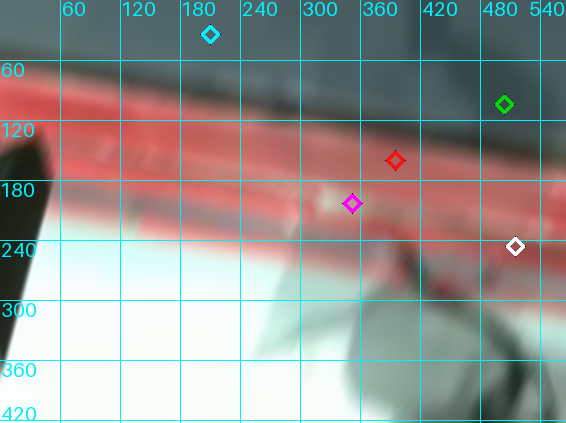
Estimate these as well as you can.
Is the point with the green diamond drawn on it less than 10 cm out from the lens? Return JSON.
{"estimate": false}
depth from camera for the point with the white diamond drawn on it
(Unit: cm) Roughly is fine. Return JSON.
{"estimate_cm": 29}
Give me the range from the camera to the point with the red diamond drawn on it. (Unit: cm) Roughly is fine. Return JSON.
{"estimate_cm": 27}
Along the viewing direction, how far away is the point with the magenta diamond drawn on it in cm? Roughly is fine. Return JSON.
{"estimate_cm": 30}
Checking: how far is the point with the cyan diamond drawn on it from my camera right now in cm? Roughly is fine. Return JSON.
{"estimate_cm": 27}
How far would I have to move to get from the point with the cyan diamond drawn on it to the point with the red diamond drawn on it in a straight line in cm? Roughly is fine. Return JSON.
{"estimate_cm": 8}
